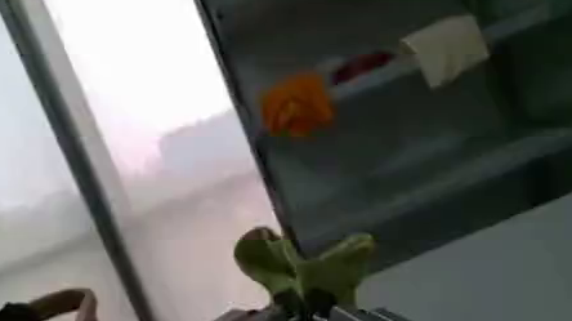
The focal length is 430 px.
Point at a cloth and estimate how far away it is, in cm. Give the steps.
Location: (448, 47)
Edges: (418, 64), (481, 32)
Span in the image = √((481 − 418)² + (64 − 32)²) = 71 px
True span ≈ 19.9 cm
Distance = focal length × true span / span in the image = 430 × 19.9 / 71 = 120.5 cm
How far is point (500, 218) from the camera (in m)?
1.582
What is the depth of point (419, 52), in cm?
117.0
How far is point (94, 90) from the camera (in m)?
1.709
